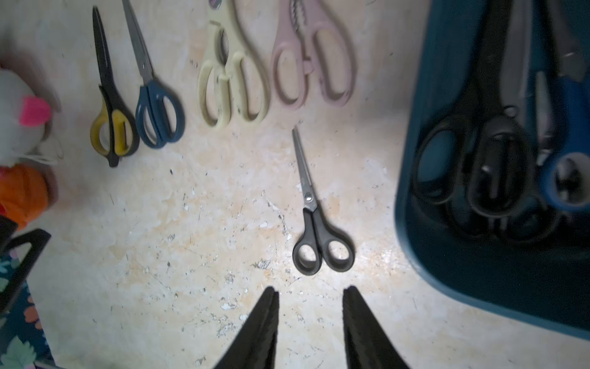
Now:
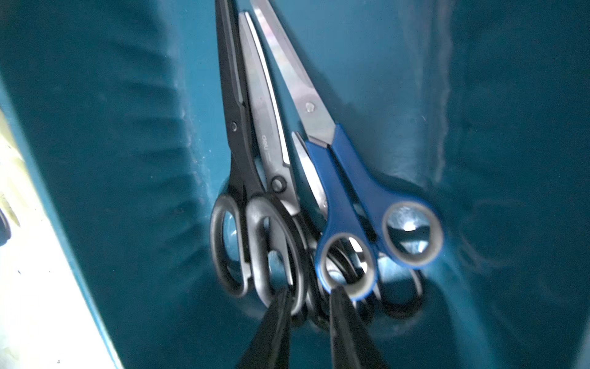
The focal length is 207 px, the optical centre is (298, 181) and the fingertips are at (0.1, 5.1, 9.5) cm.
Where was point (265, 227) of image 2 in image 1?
[492, 143]
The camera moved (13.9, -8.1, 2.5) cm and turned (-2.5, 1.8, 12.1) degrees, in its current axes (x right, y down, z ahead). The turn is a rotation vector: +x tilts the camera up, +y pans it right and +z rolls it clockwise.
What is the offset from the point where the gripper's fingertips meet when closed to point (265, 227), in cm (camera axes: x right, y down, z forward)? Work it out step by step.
In image 1: (492, 143)
Lens distortion: small
Corrected for the turn = (492, 143) rotated by (2.5, -1.8, -12.1) degrees = (470, 96)
Disparity in x = 470 - 265 = 205 px
Pixels from centre = 470 - 298 = 172 px
Depth = (focal length × move right - pixels from centre × move ahead) / disparity = (207 × 13.9 - 172 × 2.5) / 205 = (2877.3 - 430) / 205 = 2447.3 / 205 = 11.9 cm
Right of the camera ≈ -1.9 cm
Down from the camera ≈ 2.5 cm
From the fingertips = (right, down, depth) - fingertips = (-1.9, 2.5, 11.9) - (0.1, 5.1, 9.5) = (-2.0, -2.6, 2.4) cm
If I closed now, would that point be between the fingertips? no
